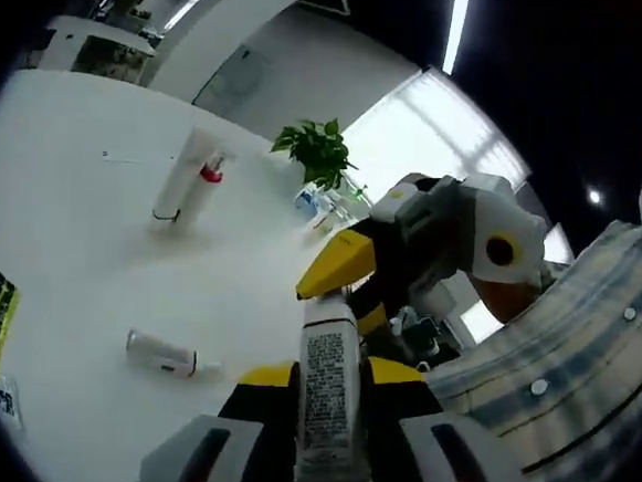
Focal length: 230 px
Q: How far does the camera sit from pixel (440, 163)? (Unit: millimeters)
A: 2165
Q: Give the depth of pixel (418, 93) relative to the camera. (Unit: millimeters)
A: 2094
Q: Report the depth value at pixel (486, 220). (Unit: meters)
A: 0.127
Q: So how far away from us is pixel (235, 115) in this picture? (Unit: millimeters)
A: 2620
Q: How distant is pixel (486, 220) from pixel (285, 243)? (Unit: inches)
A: 21.9
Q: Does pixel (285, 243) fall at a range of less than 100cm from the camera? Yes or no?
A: Yes
